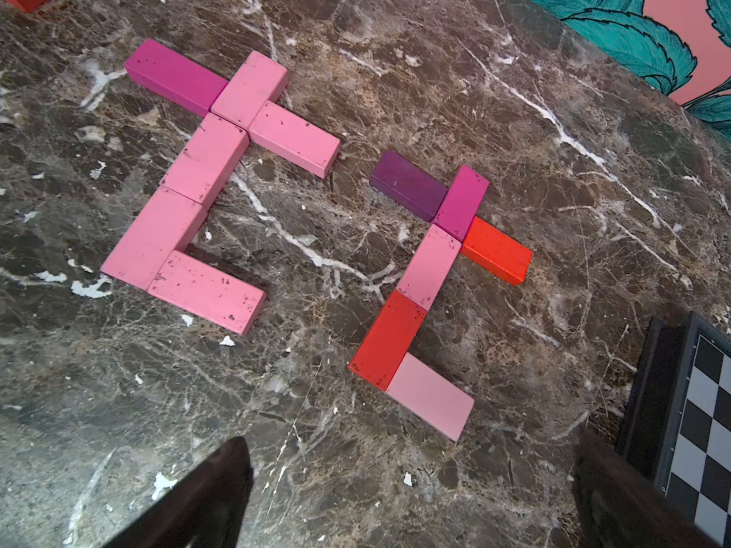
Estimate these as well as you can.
Question: Estimate the vertical offset, in the gripper frame, from the end-effector axis to the magenta block at (165,71).
[A] 0.095 m down
[B] 0.095 m up
Answer: B

Question: In the direction the gripper is pointing, how far off is the red foot block at (386,343)?
[A] 0.278 m
[B] 0.186 m
[C] 0.124 m
Answer: C

Question: How far do I shift left or right to line up with the pale pink block at (419,388)? Use m.
Answer: 0.005 m right.

Question: Is the magenta block at (165,71) on the gripper's right or left side?
[A] right
[B] left
Answer: B

Question: How far should I advance the hand so its fingertips are level with the pale pink block at (419,388)?
[A] 0.840 m
[B] 0.426 m
[C] 0.110 m
[D] 0.216 m
Answer: C

Question: Is my end effector aligned on the red foot block at (386,343) inside 0.05 m?
[A] No
[B] Yes
Answer: A

Question: Would the gripper still be short of the magenta block at (165,71) after advancing 0.1 m in the direction it points?
[A] No
[B] Yes
Answer: B

